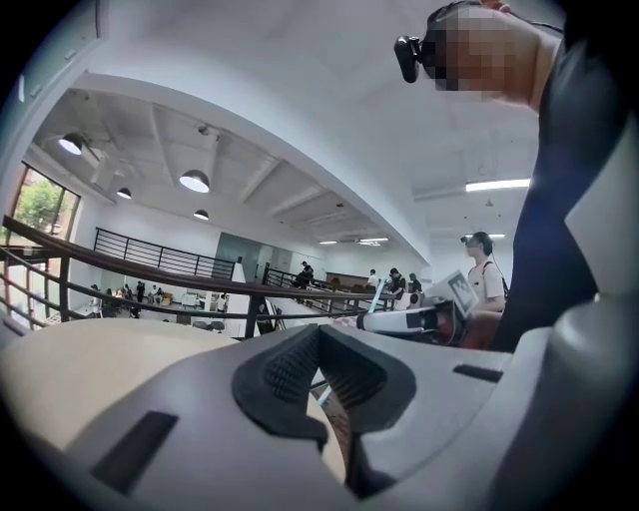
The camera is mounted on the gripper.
Q1. Which of the two, point (237, 164) or point (419, 314), is further from the camera?
A1. point (237, 164)

Q2. whats closer to the camera point (247, 229) or point (379, 193)
A2. point (379, 193)

Q3. How far is point (290, 307) from me, looking through this camera?
A3. 5.0 meters

Q4. Can you estimate how far point (443, 205) is from point (419, 314)?
A4. 4.7 meters

